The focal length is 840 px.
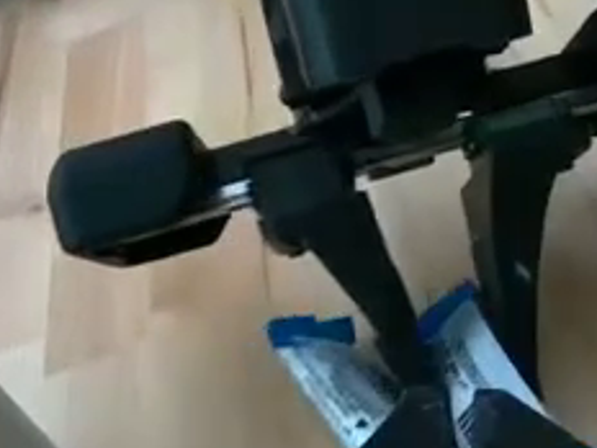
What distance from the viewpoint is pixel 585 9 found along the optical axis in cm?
33.2

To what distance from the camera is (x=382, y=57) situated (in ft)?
0.579

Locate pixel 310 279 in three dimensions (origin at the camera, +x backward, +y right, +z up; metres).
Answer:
(-0.290, 0.005, -0.019)

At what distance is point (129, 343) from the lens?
0.986 feet

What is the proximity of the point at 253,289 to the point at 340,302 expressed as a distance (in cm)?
3.5

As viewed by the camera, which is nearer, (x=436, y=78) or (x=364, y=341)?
(x=436, y=78)

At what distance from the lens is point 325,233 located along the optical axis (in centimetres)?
21.8

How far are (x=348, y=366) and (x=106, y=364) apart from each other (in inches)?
3.97

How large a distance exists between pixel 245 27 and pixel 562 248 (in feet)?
0.691

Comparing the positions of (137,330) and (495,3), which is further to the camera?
(137,330)

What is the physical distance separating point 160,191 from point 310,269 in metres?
0.089

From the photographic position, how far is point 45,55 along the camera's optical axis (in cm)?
46.0

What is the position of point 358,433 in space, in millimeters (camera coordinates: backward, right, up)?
(-227, 17, -58)

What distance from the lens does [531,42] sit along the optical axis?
0.331 metres

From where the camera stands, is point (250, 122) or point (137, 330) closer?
point (137, 330)

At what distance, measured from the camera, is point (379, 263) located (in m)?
0.220

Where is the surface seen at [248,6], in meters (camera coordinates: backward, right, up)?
(-0.421, -0.023, 0.106)

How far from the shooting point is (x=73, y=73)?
17.22 inches

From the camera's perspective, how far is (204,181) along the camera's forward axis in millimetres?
224

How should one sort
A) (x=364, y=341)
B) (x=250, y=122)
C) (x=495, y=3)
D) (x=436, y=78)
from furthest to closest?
(x=250, y=122)
(x=364, y=341)
(x=436, y=78)
(x=495, y=3)

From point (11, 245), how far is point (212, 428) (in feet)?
0.478

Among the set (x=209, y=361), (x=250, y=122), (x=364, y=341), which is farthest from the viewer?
(x=250, y=122)

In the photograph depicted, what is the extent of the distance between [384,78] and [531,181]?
0.052 metres
